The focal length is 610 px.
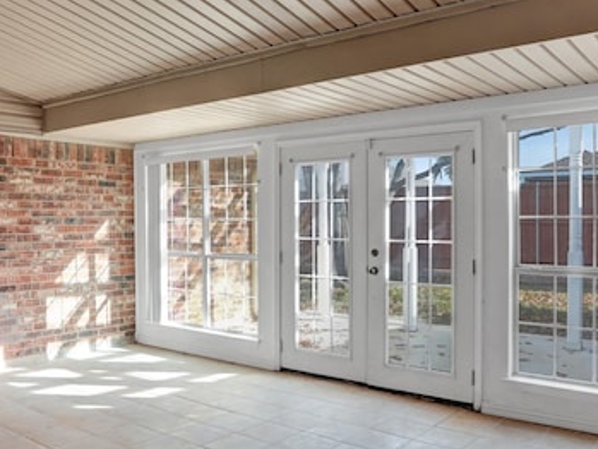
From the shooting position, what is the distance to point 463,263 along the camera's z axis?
5.19 m

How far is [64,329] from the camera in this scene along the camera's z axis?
7.01 m

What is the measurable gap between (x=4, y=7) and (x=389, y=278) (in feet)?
12.7

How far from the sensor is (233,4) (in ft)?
12.9

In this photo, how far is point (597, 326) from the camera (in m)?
4.76

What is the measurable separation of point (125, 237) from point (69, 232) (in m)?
0.80

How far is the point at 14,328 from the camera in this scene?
21.5 feet

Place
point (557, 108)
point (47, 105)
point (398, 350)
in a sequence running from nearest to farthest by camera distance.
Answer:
1. point (557, 108)
2. point (398, 350)
3. point (47, 105)

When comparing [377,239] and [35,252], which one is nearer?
[377,239]

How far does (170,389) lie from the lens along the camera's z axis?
5.65 m

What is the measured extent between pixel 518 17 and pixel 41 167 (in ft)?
17.4

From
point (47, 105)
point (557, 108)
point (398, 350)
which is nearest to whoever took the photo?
point (557, 108)

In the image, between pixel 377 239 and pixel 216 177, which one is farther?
pixel 216 177

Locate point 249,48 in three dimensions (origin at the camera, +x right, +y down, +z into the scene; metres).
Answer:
(-0.38, -1.33, 4.59)

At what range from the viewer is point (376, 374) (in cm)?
570

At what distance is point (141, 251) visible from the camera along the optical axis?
7.69 meters

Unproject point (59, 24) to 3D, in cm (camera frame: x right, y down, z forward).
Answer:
(-184, -153, 459)

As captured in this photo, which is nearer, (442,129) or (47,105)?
(442,129)

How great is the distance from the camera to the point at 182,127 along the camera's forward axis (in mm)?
6448

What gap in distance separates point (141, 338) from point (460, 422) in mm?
4337

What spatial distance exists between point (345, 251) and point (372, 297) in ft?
1.72

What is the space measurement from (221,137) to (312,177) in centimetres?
126

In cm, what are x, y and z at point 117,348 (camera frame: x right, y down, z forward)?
(-223, 151, 745)
